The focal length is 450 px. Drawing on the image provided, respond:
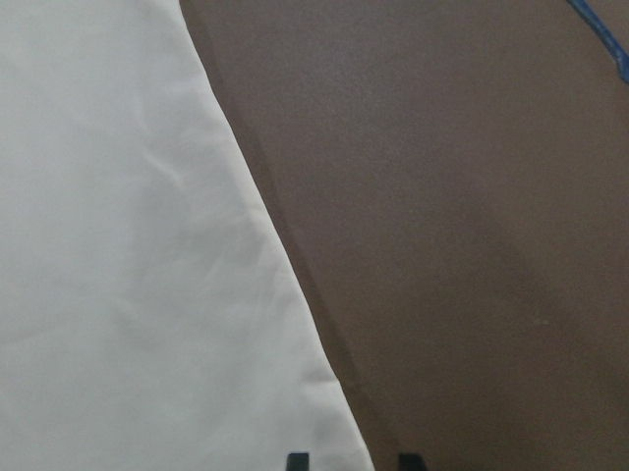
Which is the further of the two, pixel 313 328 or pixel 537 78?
pixel 537 78

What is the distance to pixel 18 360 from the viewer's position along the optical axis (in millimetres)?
185

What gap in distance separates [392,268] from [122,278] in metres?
0.113

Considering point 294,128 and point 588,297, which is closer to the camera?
point 588,297

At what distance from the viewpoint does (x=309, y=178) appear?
20.1 centimetres

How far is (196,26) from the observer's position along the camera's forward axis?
243mm

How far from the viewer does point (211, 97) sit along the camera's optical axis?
223mm

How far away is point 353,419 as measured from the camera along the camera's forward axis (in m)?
0.161

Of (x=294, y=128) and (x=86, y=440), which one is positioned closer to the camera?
(x=86, y=440)

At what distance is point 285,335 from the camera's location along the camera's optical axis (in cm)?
17.5

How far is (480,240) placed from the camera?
0.181 meters

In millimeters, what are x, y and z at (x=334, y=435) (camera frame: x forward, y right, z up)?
(159, 7, -71)

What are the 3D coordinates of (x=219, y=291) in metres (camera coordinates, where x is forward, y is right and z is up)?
(0.185, -0.039, -0.024)

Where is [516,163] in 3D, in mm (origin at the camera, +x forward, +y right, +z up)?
(192, 85, 30)

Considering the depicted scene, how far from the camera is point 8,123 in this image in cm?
23.3

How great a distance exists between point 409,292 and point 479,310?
0.087ft

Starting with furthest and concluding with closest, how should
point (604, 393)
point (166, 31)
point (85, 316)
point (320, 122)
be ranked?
1. point (166, 31)
2. point (320, 122)
3. point (85, 316)
4. point (604, 393)

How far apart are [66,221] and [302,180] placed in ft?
0.358

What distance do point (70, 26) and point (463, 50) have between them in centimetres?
21.3

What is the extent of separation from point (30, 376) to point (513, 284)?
0.636ft

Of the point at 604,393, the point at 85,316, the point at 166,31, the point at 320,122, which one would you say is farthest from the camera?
the point at 166,31

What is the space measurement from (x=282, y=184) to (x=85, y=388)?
0.375ft

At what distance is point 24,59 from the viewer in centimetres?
24.8
